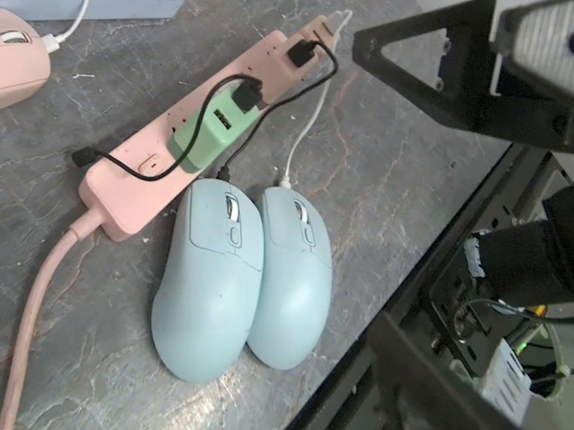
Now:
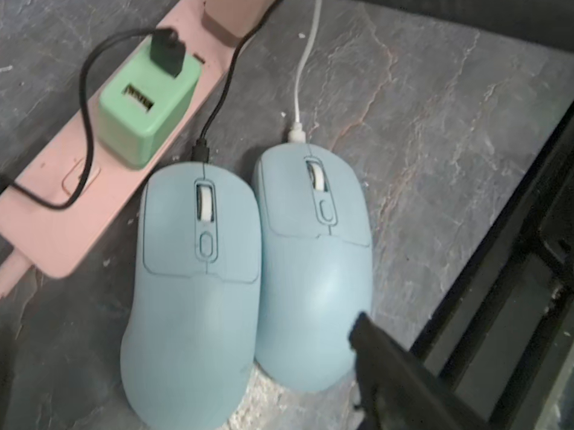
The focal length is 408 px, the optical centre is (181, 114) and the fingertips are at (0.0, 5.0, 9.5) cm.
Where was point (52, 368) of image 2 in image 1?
[98, 308]
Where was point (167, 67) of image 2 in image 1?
[242, 105]
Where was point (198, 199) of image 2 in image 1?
[228, 205]
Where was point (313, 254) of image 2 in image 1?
[298, 263]
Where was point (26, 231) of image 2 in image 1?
[112, 192]
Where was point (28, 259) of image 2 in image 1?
[107, 214]
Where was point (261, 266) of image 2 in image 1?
[263, 263]
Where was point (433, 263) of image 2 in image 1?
[361, 301]
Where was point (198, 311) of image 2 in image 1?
[224, 281]
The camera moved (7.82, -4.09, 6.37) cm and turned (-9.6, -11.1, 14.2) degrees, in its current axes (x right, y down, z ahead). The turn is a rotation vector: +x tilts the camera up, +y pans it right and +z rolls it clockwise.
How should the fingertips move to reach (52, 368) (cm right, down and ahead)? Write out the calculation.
Same point in image 1: (98, 308)
Lens distortion: small
Without the rotation = (98, 308) rotated by (9.6, 11.1, -14.2) degrees = (218, 232)
Parallax in x = 218 - 52 = 166 px
Pixels from centre = 218 - 181 = 37 px
Depth = (focal length * move right - pixels from centre * move ahead) / parallax = (408 * 7.82 - 37 * 6.37) / 166 = (3190.56 - 235.69) / 166 = 2954.87 / 166 = 17.8 cm
Right of the camera ≈ -5.6 cm
Down from the camera ≈ 10.4 cm
From the fingertips = (right, down, depth) - fingertips = (-5.6, 10.4, 17.8) - (0.0, 5.0, 9.5) = (-5.6, 5.4, 8.3) cm
Between the fingers? no
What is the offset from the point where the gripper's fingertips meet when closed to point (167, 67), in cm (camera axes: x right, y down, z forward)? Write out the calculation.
Same point in image 1: (242, 105)
Lens distortion: small
Without the rotation = (242, 105) rotated by (9.6, 11.1, -14.2) degrees = (315, 8)
Parallax in x = 315 - 167 = 148 px
Pixels from centre = 315 - 181 = 134 px
Depth = (focal length * move right - pixels from centre * move ahead) / parallax = (408 * 7.82 - 134 * 6.37) / 148 = (3190.56 - 853.58) / 148 = 2336.98 / 148 = 15.8 cm
Right of the camera = (x - centre x) * depth / focal length = (167 - 181) * 15.8 / 408 = -0.5 cm
Down from the camera = (y - centre y) * depth / focal length = (67 - 114) * 15.8 / 408 = -1.8 cm
From the fingertips = (right, down, depth) - fingertips = (-0.5, -1.8, 15.8) - (0.0, 5.0, 9.5) = (-0.5, -6.8, 6.3) cm
Between the fingers? no
